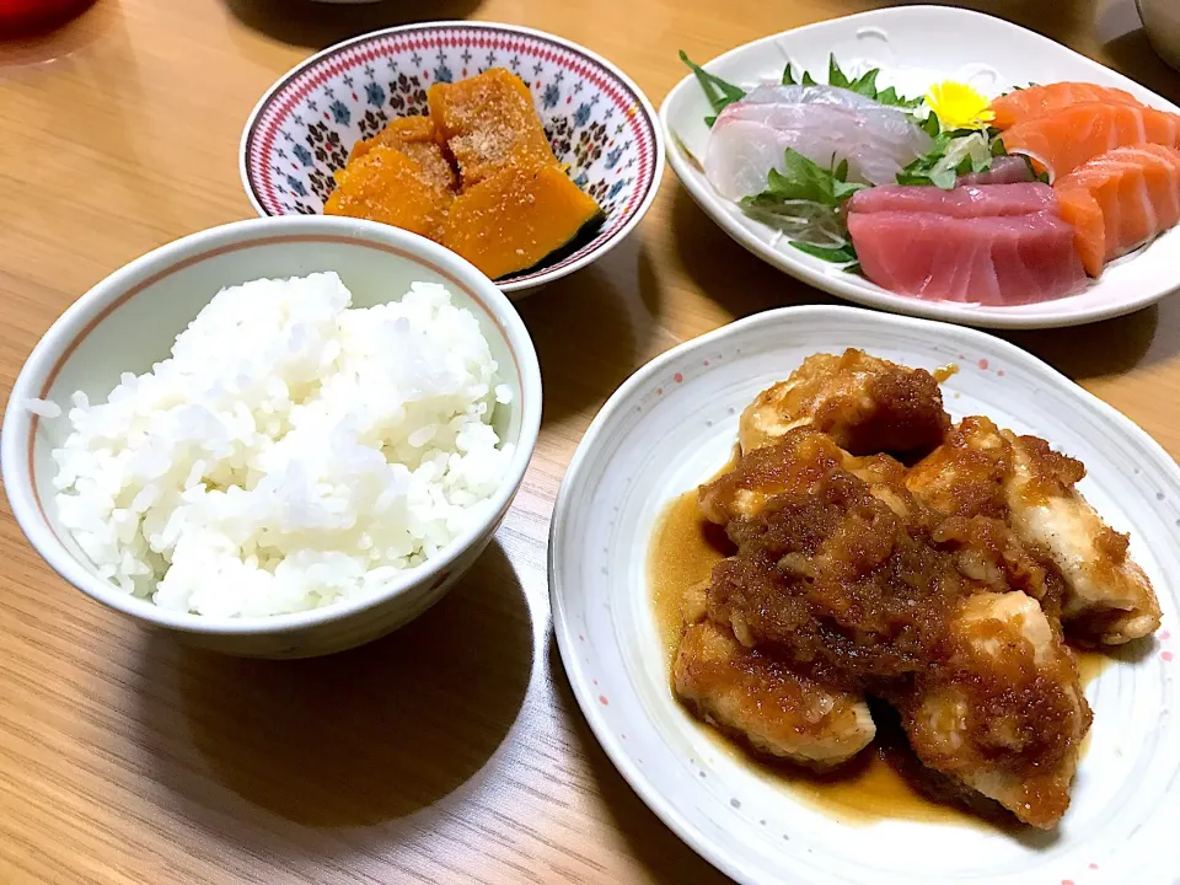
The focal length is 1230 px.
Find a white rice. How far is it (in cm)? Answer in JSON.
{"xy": [287, 450], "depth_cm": 30.8}
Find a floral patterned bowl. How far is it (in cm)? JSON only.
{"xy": [400, 85], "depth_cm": 45.4}
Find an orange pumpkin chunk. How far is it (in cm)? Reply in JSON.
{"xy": [516, 218], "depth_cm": 39.4}
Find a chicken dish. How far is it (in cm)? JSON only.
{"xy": [904, 586], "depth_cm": 32.2}
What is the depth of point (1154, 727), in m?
0.329
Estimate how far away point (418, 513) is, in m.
0.303
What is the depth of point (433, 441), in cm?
32.2
